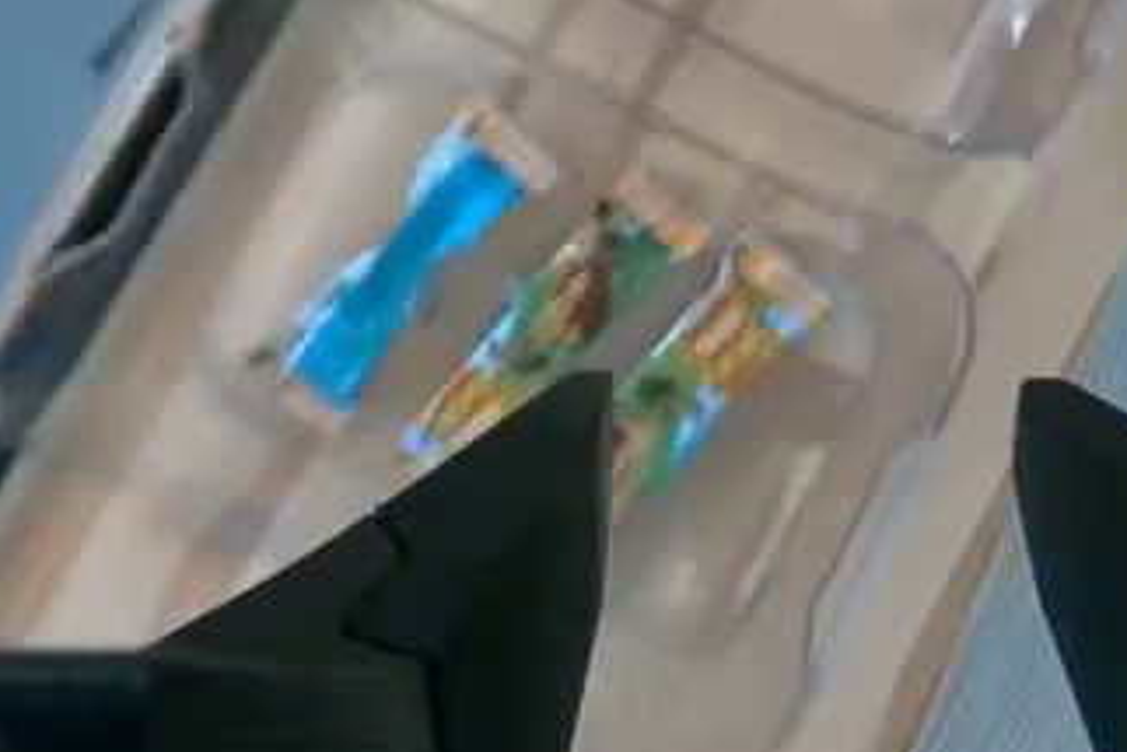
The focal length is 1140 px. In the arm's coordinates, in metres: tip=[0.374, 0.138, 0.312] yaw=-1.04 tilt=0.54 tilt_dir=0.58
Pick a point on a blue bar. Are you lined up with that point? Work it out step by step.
Blue bar: at (390, 250)
Where the gripper would land: (790, 452)
Gap right in the image ~ -0.139 m
Gap up in the image ~ 0.069 m
Image right, in the arm's axes = (cos(yaw), sin(yaw)) = (cos(-1.04), sin(-1.04)) = (0.506, -0.862)
Image up, in the arm's axes = (-sin(yaw), cos(yaw)) = (0.862, 0.506)
Move = gap right * image right + gap up * image up = -0.139 * (0.506, -0.862) + 0.069 * (0.862, 0.506) = (-0.011, 0.155) m
New position = tip + move = (0.374, 0.138) + (-0.011, 0.155) = (0.363, 0.293) m
Length of the move = sqrt((-0.011)**2 + 0.155**2) = 0.155 m
Lined up (within 0.02 m)? 0.155 >= 0.02, so no
